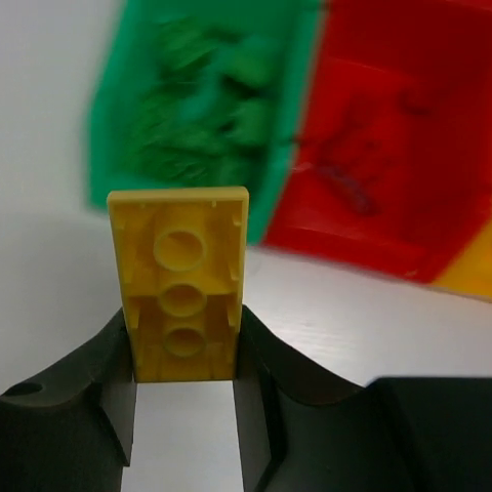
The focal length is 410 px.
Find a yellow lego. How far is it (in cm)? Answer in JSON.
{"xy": [179, 240], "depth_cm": 10.0}
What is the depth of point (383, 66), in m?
0.321
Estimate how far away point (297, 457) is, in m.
0.060
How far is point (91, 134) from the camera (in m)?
0.247
